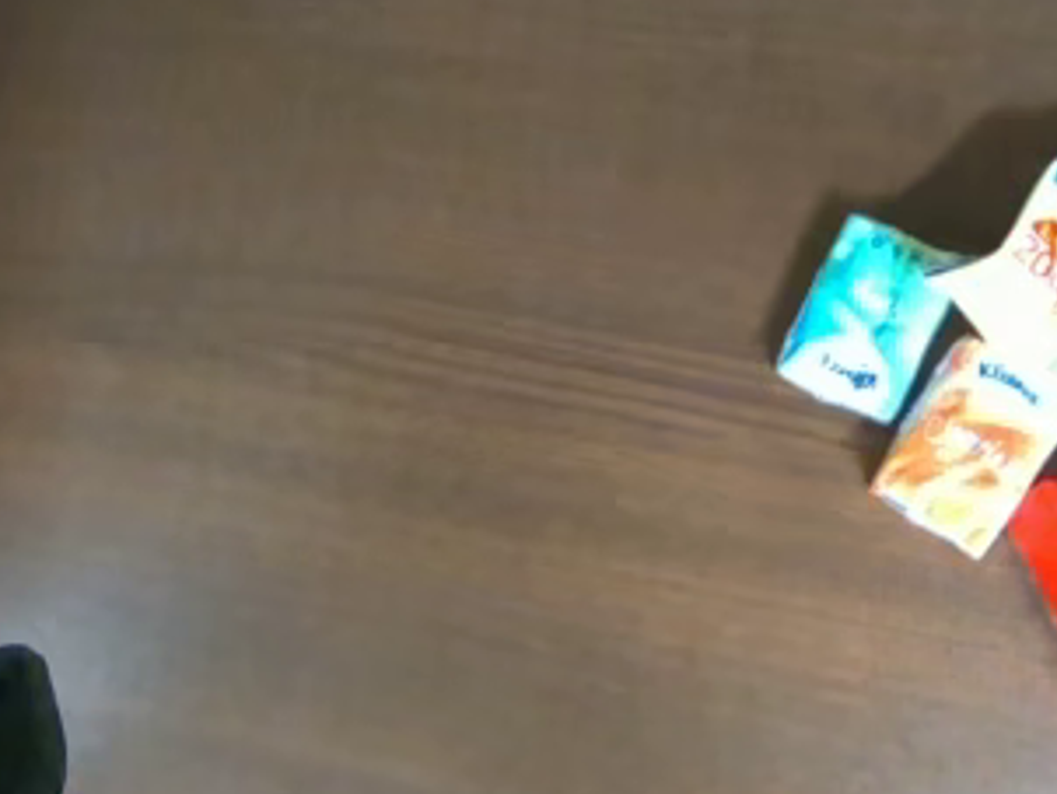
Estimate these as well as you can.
Q: How long is the snack packet near 985,424 at its longest point?
A. 12.9 in
B. 2.9 in
C. 6.2 in
D. 1.4 in
A: B
Q: How wide do my fingers need to spread to hold the snack packet near 985,424?
A. 3.5 in
B. 2.0 in
A: B
Q: What depth does the camera see the snack packet near 985,424 at?
A. 9.1 in
B. 17.9 in
C. 4.6 in
A: B
